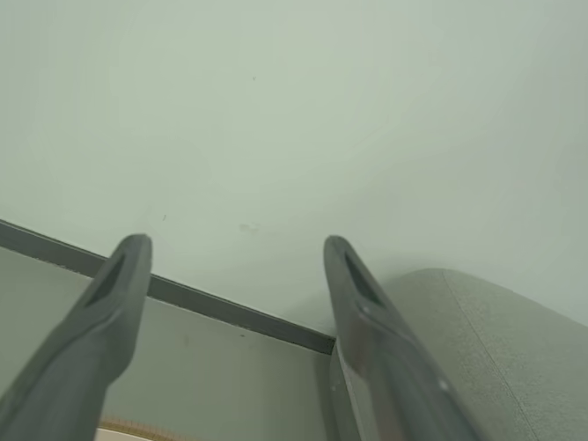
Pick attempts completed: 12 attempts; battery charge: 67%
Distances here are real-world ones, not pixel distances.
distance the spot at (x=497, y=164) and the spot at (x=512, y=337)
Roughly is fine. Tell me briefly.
About 254 millimeters apart.

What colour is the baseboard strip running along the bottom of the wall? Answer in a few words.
Dark grey

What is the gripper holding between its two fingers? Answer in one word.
Nothing

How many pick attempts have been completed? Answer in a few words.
12 attempts

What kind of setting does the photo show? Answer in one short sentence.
It shows an indoor space where a plain pale wall meets the floor.

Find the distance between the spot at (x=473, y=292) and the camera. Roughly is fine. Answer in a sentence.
I'd say 668 millimeters.

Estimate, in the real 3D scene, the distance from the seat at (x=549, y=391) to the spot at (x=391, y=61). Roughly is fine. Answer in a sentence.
They're about 446 millimeters apart.

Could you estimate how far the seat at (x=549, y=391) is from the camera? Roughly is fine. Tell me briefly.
About 538 millimeters.

